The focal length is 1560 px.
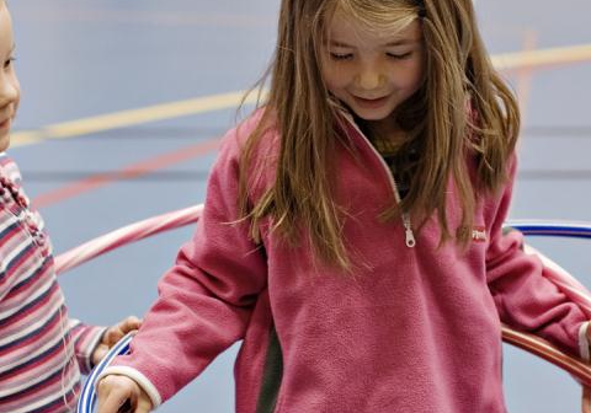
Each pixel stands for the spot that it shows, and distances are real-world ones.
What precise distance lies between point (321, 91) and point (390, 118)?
142 millimetres

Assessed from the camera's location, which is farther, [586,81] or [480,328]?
[586,81]

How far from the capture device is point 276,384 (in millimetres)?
2368

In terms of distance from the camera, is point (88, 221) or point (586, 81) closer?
point (88, 221)

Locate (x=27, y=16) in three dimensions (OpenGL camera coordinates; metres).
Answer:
(-1.34, 0.95, -8.01)

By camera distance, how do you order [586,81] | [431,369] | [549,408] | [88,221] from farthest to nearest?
[586,81] → [88,221] → [549,408] → [431,369]

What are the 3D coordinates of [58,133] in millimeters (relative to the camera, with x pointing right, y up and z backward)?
(-950, 293, -6401)

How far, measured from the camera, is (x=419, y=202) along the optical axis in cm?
227

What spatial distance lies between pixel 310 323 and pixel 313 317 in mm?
10

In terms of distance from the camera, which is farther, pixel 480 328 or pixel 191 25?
pixel 191 25

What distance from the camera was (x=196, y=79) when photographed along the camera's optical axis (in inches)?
275

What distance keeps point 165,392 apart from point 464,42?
69 centimetres

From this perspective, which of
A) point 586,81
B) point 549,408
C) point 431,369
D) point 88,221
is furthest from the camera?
point 586,81

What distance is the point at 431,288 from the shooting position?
2351 mm

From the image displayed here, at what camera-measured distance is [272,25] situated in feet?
25.7

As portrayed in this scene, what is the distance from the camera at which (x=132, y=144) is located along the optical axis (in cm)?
627

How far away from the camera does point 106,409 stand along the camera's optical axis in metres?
2.32

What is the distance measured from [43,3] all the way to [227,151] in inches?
238

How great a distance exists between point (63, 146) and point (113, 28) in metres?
1.69

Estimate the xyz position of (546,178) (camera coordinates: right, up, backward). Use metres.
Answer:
(0.91, 0.10, -5.65)

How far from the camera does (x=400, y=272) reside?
2.31 m

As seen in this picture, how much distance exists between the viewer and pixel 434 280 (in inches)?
92.4

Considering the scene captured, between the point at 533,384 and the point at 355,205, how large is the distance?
82.3 inches
